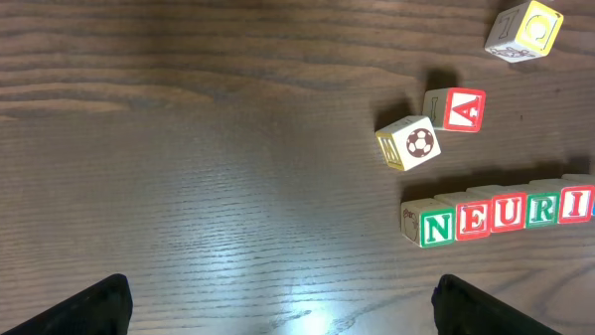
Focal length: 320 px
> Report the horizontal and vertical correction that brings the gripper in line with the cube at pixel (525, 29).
Shift 176 mm to the right and 68 mm up.
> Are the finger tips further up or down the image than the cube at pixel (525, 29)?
The finger tips are further down in the image.
